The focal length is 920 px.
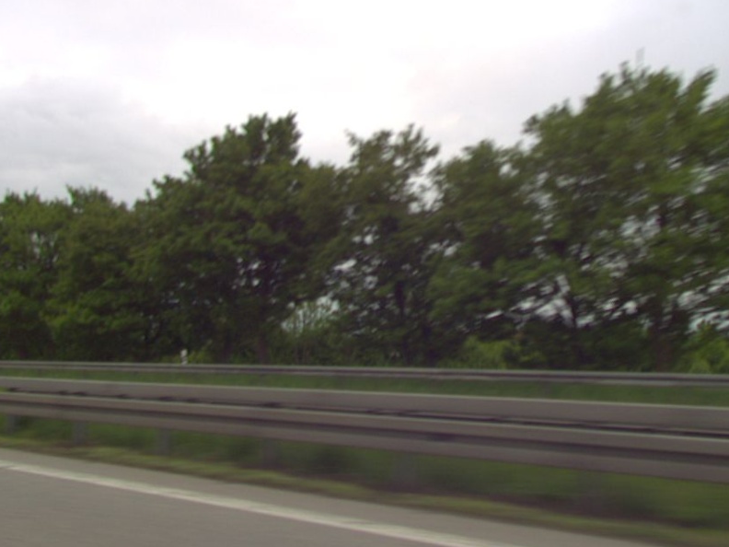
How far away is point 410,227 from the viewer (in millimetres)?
34594

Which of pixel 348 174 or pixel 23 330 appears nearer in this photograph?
pixel 348 174

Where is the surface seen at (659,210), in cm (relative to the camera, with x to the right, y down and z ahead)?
(993, -207, 3095)

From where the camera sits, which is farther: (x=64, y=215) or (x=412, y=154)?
(x=64, y=215)

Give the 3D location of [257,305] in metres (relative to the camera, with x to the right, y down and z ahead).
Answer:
(-4.80, 1.41, 41.26)

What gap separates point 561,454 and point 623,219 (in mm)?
20679

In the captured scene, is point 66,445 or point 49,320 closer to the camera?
point 66,445

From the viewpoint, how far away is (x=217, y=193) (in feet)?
135

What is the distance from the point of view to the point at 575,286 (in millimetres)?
28190

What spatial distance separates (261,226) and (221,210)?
236 cm

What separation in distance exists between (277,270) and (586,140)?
20068 millimetres

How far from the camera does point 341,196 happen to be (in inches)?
1391

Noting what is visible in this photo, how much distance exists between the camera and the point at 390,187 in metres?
35.4

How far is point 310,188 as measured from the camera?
41387mm

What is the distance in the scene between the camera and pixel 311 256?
4145cm

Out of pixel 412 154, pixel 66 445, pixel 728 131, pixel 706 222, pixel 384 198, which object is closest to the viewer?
pixel 66 445

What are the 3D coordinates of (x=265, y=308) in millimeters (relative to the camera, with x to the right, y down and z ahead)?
(-4617, 1603, 42783)

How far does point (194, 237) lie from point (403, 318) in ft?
32.1

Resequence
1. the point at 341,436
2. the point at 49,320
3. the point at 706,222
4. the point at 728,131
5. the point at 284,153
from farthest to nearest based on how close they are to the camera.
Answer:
the point at 49,320 > the point at 284,153 > the point at 706,222 > the point at 728,131 > the point at 341,436

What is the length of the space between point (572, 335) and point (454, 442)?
80.4ft

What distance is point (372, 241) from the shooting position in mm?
36782

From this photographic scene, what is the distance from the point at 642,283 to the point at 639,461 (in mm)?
25123

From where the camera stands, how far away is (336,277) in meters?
39.9
